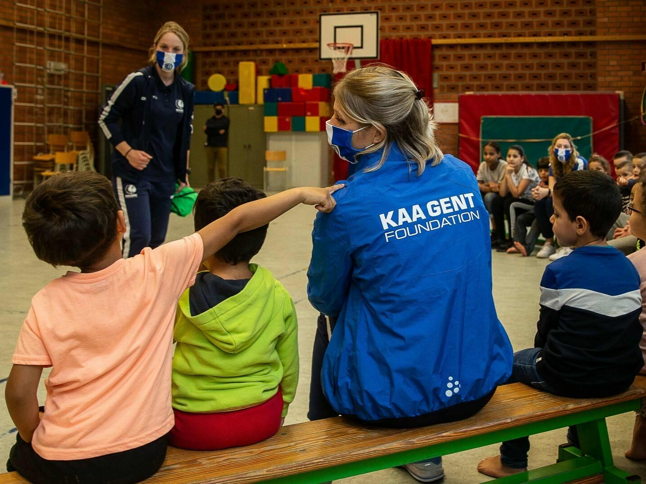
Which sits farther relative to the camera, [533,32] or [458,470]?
[533,32]

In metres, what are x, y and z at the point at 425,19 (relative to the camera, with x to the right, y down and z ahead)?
(1.97, -4.28, 15.02)

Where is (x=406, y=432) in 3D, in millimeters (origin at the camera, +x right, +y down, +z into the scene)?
(195, 447, 1829)

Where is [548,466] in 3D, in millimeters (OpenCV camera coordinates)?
(635, 633, 2202)

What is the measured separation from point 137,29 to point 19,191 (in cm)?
448

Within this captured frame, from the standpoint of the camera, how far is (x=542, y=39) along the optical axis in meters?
14.3

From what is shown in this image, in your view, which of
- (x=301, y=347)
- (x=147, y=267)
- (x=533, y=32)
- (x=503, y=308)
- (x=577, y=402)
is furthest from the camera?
(x=533, y=32)

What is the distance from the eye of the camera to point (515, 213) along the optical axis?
7392mm

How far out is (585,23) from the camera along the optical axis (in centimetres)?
1427

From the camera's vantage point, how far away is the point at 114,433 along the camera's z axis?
1.56 metres

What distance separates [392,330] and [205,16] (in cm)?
1566

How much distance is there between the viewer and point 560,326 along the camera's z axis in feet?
6.99

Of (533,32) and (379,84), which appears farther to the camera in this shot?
(533,32)

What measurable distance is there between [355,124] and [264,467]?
81 cm

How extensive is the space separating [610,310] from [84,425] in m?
1.36

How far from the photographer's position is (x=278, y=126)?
15462 mm

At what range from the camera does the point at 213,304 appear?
68.9 inches

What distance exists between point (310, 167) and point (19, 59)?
5.65 metres

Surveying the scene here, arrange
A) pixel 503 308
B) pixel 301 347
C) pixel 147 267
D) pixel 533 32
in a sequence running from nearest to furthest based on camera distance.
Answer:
1. pixel 147 267
2. pixel 301 347
3. pixel 503 308
4. pixel 533 32

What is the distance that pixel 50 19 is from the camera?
13787 mm

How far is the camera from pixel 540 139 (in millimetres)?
12855

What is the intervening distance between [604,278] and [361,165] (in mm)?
759

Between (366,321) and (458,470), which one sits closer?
(366,321)
